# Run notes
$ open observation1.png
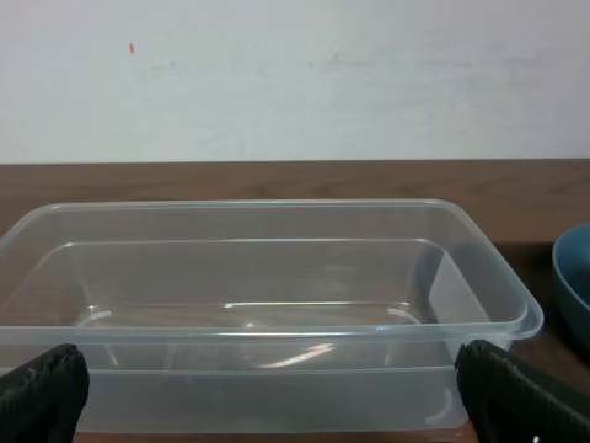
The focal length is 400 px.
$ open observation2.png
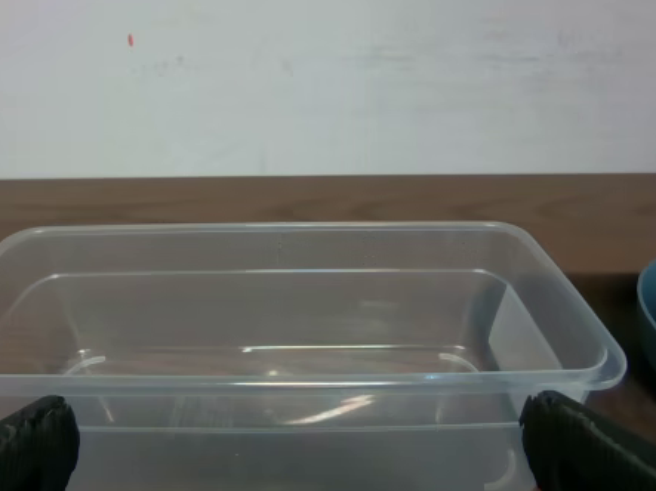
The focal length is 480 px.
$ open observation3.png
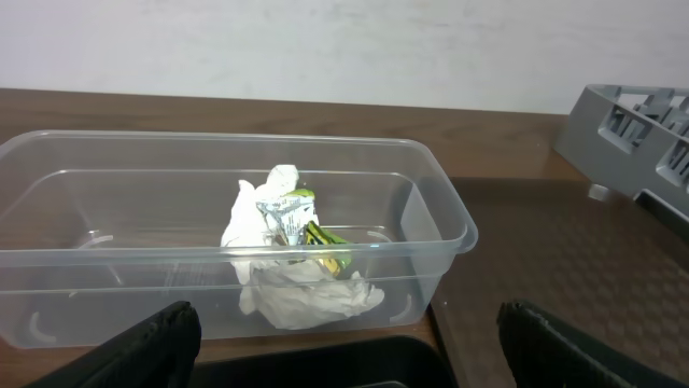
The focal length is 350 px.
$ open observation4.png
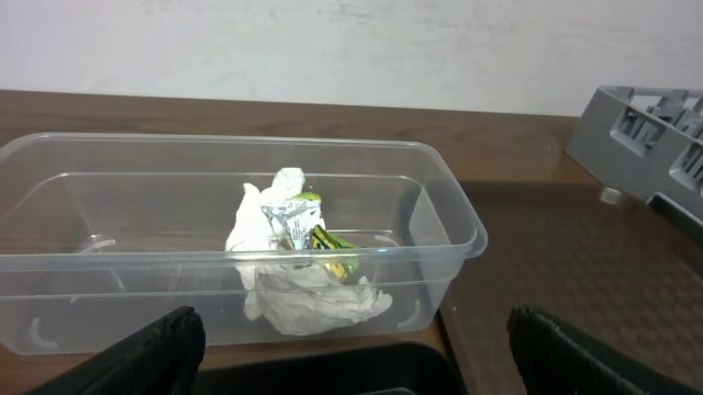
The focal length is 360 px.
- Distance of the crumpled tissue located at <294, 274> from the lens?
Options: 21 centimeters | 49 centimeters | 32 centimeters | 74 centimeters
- 21 centimeters
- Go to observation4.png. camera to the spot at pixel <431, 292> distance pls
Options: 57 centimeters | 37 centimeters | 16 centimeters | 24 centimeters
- 24 centimeters
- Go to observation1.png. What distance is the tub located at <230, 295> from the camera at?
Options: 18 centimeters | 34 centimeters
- 34 centimeters
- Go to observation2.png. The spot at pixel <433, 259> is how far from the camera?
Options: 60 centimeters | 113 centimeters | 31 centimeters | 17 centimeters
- 31 centimeters
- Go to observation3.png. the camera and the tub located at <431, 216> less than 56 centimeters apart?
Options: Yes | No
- Yes
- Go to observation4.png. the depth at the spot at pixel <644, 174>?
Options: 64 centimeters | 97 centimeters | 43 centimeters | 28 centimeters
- 43 centimeters
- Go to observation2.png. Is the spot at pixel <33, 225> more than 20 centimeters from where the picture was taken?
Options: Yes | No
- Yes
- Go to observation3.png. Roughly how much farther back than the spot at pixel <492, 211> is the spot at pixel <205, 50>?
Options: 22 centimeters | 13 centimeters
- 13 centimeters
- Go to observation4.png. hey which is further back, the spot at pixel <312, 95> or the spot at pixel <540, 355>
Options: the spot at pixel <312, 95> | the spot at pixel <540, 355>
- the spot at pixel <312, 95>
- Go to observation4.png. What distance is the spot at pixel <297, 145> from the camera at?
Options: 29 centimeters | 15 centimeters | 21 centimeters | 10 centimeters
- 29 centimeters
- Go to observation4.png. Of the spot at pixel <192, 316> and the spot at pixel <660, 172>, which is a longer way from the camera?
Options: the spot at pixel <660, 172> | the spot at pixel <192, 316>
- the spot at pixel <660, 172>
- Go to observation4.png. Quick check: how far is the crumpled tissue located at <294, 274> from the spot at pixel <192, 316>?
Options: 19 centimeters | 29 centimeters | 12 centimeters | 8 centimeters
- 12 centimeters
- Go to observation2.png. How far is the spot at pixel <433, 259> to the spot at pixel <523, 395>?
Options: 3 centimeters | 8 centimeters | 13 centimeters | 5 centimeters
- 13 centimeters
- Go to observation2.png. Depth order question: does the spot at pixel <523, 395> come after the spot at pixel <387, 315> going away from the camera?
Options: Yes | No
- No
